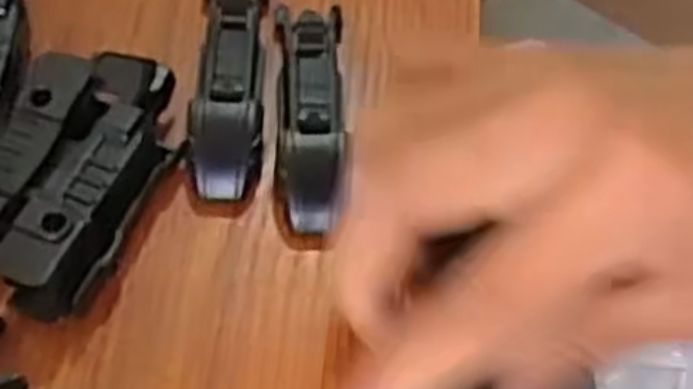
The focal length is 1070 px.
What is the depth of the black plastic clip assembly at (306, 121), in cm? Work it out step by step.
Edge pixels: (310, 9), (308, 237)
Physical size ≈ 6.3 cm
Size in pixels = √((310 - 308)² + (237 - 9)²) = 228 px
Depth = focal length × physical size / size in pixels = 1070 × 6.3 / 228 = 29.6 cm
